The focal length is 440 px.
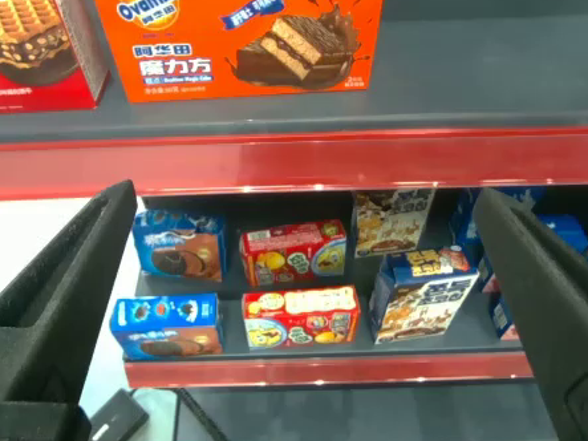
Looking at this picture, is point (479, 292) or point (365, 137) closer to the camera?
point (365, 137)

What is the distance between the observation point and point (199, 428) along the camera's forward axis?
2.897 feet

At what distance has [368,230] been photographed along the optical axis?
618 mm

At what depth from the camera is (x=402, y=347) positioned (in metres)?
0.603

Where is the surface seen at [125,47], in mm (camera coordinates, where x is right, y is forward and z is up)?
(-102, 262, 105)

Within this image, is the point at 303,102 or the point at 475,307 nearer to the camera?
the point at 303,102

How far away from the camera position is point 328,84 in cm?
29.9

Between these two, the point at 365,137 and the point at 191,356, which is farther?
the point at 191,356

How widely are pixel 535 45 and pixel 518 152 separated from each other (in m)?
0.123

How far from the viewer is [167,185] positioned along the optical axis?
286 mm

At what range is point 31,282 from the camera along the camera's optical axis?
8.8 centimetres

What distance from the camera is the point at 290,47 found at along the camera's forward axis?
275mm

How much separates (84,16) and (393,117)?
0.668 feet

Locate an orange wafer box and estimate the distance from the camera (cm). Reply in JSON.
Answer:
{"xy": [244, 40], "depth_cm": 26.7}

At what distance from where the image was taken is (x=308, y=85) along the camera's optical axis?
0.298m

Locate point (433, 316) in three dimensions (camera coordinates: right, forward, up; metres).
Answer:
(0.180, 0.577, -0.124)

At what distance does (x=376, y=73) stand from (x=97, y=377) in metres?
1.011

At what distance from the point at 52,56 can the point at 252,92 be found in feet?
0.410
